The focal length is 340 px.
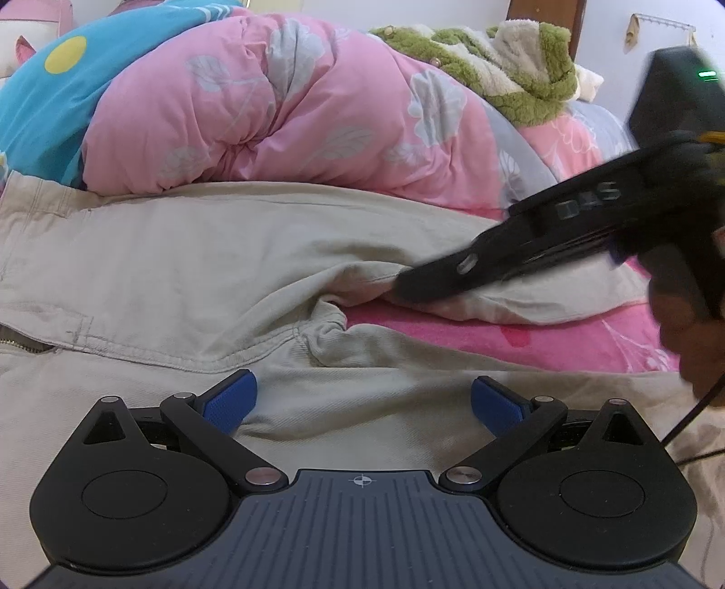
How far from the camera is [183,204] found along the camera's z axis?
0.885 ft

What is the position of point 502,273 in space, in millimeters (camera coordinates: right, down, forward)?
(52, -9, 119)

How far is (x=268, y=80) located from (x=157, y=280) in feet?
0.83

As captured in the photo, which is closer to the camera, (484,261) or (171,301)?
(484,261)

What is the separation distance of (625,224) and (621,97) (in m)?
2.00

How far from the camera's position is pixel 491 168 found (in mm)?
421

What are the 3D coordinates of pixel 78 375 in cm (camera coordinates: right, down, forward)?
(-12.9, 3.5, 10.9)

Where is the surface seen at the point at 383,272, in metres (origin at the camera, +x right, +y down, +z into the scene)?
(0.011, -0.015, 0.204)

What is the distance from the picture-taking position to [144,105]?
22.9cm

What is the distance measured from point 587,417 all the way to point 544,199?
3.01 inches

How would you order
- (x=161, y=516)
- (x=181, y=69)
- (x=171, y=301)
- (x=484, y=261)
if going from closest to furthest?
(x=161, y=516)
(x=484, y=261)
(x=171, y=301)
(x=181, y=69)

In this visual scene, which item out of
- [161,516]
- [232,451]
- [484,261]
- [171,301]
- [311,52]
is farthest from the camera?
[311,52]

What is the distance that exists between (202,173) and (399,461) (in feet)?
1.09

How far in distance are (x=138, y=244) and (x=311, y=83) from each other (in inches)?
9.58

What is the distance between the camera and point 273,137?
0.33 meters

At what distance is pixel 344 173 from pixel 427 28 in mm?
347

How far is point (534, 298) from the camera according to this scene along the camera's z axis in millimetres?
267

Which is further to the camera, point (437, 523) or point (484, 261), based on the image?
point (484, 261)

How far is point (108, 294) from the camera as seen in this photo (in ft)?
0.51

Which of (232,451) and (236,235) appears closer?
(232,451)

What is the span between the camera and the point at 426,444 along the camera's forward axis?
132 mm

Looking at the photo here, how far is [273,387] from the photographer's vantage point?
0.453ft

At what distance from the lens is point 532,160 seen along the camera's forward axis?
436mm
